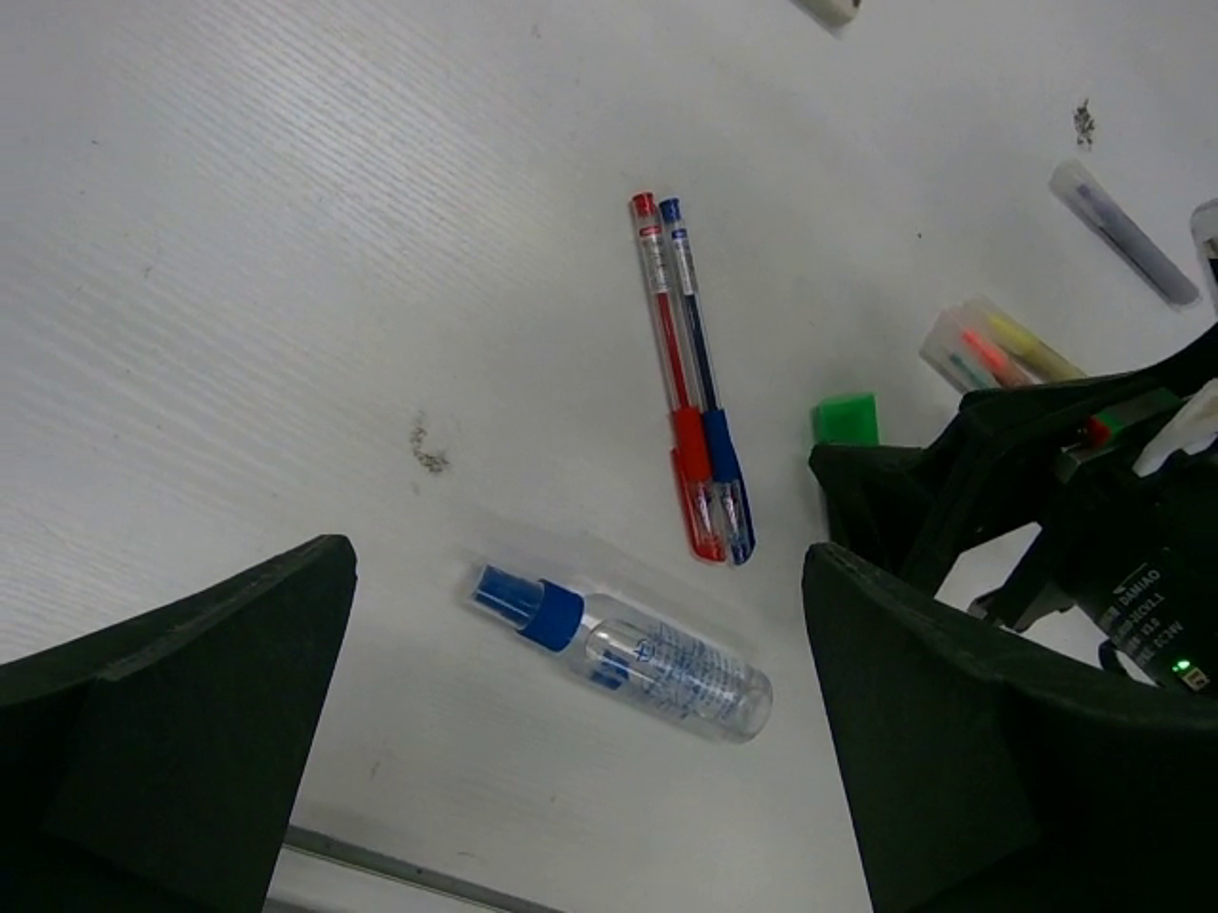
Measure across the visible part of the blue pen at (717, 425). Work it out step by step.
Actual size ≈ 14.8 cm
Opposite edges: (672, 198), (744, 562)
Apparent size = √((744 − 672)² + (562 − 198)²) = 371 px
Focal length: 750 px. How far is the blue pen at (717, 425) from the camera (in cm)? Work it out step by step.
Depth = focal length × actual size / apparent size = 750 × 14.8 / 371 = 29.9 cm
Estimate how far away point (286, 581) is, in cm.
12.0
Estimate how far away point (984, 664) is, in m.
0.084
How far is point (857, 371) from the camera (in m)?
0.329
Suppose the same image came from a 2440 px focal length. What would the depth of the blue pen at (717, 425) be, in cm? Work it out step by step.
Depth = focal length × actual size / apparent size = 2440 × 14.8 / 371 = 97.3 cm
